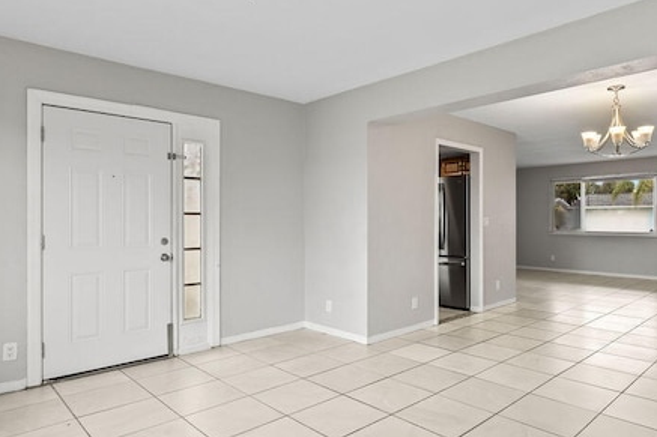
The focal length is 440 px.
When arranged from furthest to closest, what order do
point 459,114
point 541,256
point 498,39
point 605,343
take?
point 541,256
point 459,114
point 605,343
point 498,39

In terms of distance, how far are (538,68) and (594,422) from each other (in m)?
2.32

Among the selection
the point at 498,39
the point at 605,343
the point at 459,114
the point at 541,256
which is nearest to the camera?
the point at 498,39

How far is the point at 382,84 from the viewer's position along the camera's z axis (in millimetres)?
4149

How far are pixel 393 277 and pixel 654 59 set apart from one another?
9.68 ft

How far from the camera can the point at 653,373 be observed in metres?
3.16

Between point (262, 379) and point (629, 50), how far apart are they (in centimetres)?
337

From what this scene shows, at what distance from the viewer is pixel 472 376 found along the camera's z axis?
3.29 metres

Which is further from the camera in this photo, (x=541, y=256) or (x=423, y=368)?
(x=541, y=256)

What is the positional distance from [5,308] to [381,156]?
10.9ft

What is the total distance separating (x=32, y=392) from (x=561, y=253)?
388 inches

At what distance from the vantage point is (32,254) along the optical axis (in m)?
3.49

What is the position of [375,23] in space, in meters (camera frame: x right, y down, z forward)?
(0.33, -1.29, 2.97)

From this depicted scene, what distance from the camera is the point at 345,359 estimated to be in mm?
3849

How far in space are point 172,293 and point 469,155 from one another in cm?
405

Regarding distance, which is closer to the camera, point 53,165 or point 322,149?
point 53,165

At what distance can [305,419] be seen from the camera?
268cm

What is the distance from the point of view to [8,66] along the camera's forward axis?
3.47 m

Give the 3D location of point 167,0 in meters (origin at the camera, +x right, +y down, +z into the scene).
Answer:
(-0.94, -1.29, 2.82)

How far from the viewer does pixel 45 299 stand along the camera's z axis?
11.6 ft

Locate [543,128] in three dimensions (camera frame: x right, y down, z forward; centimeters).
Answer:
(304, -127, 593)

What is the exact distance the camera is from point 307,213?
5.03m

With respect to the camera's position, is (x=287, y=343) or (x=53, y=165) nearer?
(x=53, y=165)
